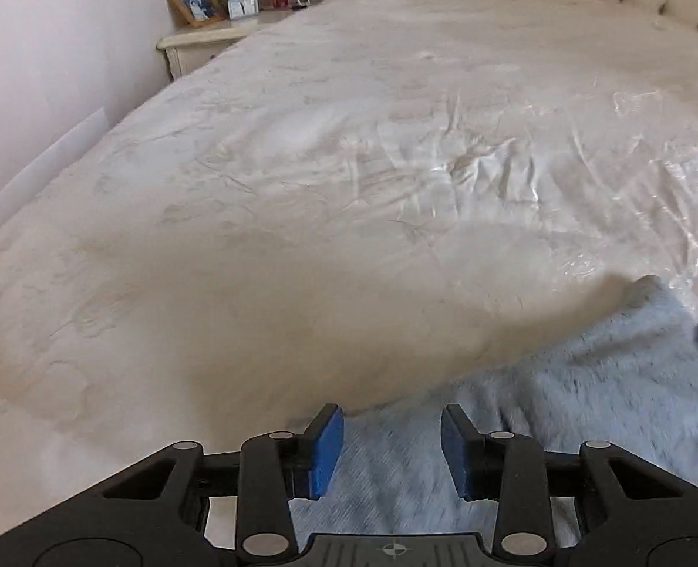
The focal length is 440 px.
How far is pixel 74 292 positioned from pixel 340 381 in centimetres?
20.5

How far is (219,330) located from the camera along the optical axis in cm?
23.8

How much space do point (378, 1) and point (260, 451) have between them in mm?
1211

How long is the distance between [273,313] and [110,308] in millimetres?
114

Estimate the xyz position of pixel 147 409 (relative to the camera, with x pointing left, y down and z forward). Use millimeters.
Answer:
(106, 62, 203)

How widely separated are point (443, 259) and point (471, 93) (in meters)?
0.33

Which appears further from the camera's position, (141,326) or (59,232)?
(59,232)

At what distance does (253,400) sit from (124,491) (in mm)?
130

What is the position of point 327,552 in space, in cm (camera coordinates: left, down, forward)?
(0.4, 4.1, 5.8)

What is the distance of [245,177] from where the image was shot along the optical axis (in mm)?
355

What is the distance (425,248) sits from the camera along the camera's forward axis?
275mm

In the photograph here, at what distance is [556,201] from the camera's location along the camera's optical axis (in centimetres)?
32.0

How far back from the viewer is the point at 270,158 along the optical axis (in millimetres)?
376

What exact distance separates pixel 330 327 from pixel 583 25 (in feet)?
3.67

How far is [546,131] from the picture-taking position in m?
0.42

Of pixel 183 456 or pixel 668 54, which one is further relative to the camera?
pixel 668 54

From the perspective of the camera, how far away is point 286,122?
1.420ft

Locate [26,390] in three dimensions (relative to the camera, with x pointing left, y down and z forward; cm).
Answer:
(20.3, 6.0, 21.1)

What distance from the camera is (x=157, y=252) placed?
29.1cm

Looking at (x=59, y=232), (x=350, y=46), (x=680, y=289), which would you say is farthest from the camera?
(x=350, y=46)

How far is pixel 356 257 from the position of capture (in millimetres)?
274

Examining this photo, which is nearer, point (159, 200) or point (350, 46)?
point (159, 200)

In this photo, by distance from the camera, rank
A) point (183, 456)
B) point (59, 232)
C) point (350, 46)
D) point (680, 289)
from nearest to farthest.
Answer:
point (183, 456) → point (680, 289) → point (59, 232) → point (350, 46)
